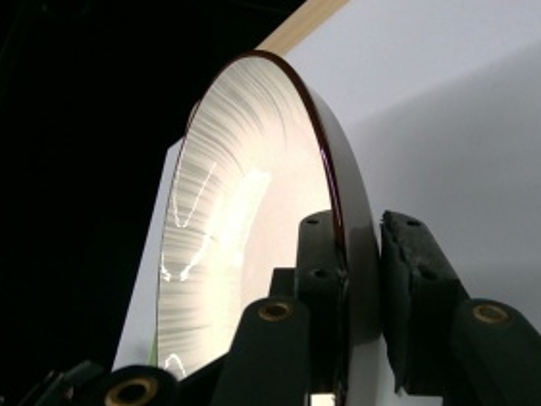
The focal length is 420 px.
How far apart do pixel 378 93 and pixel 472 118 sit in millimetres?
94

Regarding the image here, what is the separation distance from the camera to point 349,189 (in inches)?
3.73

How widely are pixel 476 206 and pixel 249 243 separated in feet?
0.392

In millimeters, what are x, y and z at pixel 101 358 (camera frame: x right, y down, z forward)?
(-460, 428, 1188)

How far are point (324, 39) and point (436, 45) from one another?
0.498ft

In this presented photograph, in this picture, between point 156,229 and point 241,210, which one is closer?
point 241,210

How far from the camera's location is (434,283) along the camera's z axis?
68 millimetres

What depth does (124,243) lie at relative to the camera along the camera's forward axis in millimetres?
1195

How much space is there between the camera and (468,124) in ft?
0.737

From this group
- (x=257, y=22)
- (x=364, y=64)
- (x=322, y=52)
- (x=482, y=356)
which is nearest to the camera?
(x=482, y=356)

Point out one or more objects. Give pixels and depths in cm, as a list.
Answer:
- plate (245, 233): 22.1 cm

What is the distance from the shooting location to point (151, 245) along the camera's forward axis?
704 mm

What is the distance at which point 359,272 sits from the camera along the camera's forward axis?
0.084 metres

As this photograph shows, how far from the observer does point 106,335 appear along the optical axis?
119.3 cm

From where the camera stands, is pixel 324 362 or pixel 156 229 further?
pixel 156 229

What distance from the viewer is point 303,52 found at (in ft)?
1.405

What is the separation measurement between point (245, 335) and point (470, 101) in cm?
21.5

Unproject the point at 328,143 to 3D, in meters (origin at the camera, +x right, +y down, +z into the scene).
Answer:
(0.014, -0.014, 0.098)
